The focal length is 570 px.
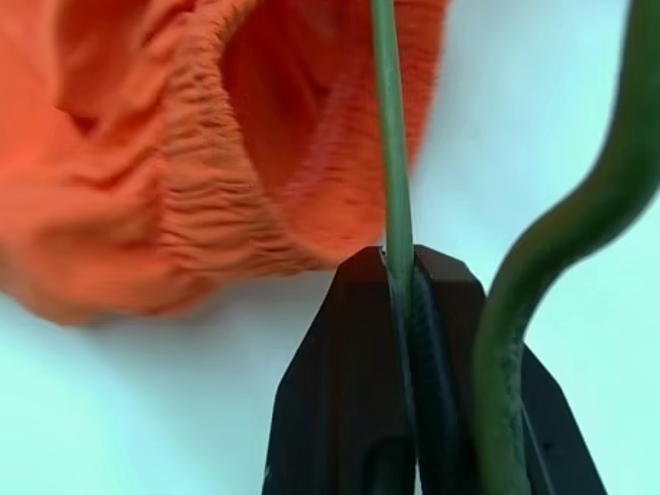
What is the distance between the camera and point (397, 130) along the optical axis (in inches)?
3.39

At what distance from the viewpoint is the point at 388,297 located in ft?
0.243

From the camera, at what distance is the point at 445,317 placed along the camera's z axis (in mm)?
71

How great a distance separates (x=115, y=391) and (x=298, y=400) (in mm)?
80

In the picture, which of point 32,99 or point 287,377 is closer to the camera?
point 287,377

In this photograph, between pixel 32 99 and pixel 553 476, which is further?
pixel 32 99

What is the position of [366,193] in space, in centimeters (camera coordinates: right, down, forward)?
(0.8, -1.2, 12.1)

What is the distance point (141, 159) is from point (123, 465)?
2.69 inches

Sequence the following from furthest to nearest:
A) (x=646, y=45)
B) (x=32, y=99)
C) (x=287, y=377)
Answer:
1. (x=32, y=99)
2. (x=287, y=377)
3. (x=646, y=45)

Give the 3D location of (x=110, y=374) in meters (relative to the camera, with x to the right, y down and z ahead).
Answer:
(-0.049, 0.029, 0.130)

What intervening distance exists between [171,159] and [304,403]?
47 mm

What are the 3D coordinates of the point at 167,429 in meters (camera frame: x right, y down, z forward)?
(-0.036, 0.041, 0.130)

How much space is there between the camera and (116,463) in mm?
128

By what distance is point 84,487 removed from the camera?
12.6cm

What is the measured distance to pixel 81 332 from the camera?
0.132m

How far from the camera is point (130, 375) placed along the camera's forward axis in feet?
0.429

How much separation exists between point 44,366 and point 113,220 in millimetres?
48

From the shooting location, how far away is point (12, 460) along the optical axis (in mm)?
126

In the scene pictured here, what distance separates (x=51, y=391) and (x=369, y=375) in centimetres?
9.5

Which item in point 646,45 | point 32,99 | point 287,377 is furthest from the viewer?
point 32,99

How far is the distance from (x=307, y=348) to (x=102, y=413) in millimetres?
79

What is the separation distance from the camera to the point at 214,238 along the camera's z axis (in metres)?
0.095
